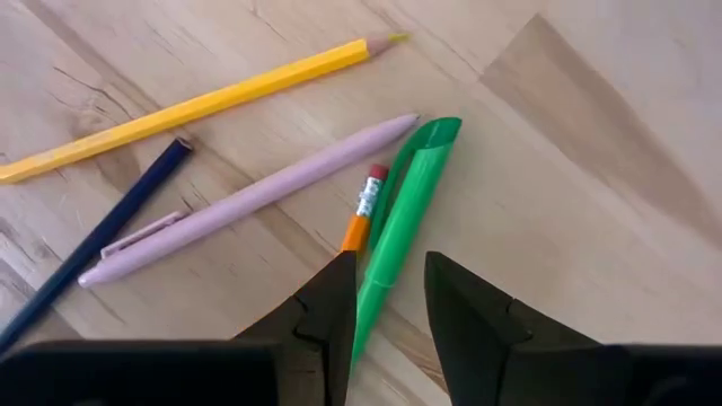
Q: If the image were displayed upside down on a monitor, which of the orange pencil at <359, 224> or the green pen at <426, 148> would a viewer see further up the screen?
A: the orange pencil
Q: After mirroring the image left-to-right, would the pink pen at <178, 229> sit to the right or left of the yellow pencil at <359, 50>?
A: right
Q: If the pink pen at <178, 229> drifted to the left in the image and the yellow pencil at <359, 50> didn't move, would the two get closer horizontally?
A: no
Q: Viewing this photo on a small screen that starts at the top and scrolls down, which of the dark pencil at <169, 161> or the pink pen at <178, 229> comes into view first?
A: the dark pencil
Q: To set a cup at the far right of the pair in the image, next to which object should it go, the orange pencil at <359, 224> or the dark pencil at <169, 161>?
A: the orange pencil
